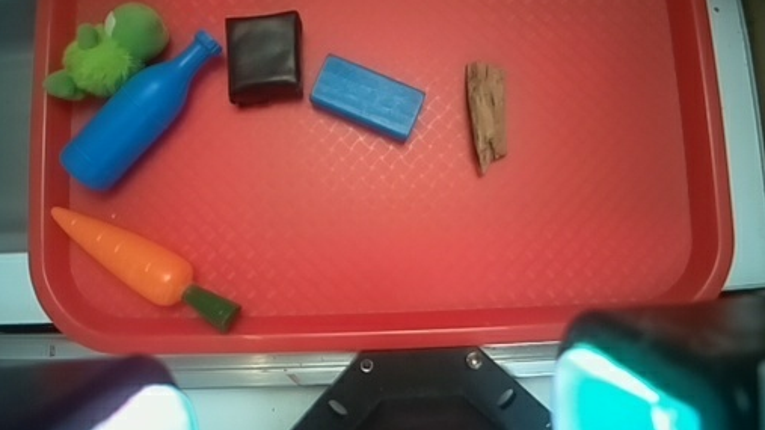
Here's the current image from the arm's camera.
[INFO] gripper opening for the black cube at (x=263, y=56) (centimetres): 4.1
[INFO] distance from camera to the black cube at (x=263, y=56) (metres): 0.278
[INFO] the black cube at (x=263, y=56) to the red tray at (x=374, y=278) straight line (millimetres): 141
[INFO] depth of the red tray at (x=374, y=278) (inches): 11.4
